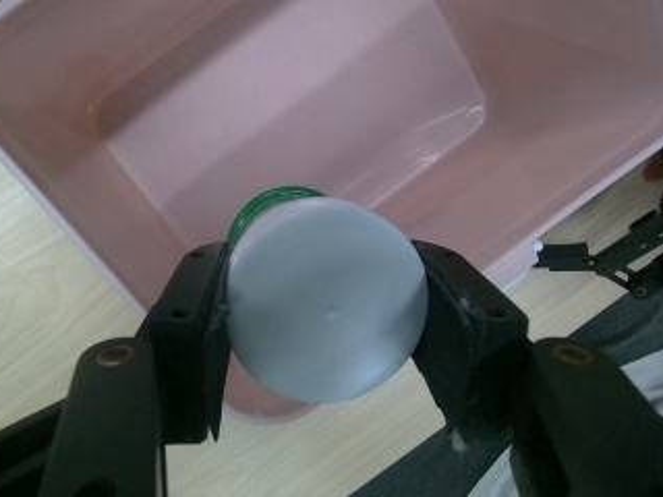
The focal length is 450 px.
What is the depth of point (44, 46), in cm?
15.4
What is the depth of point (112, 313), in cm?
27.0
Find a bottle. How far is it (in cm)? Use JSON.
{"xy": [324, 299], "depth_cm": 8.9}
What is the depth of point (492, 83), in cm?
26.7
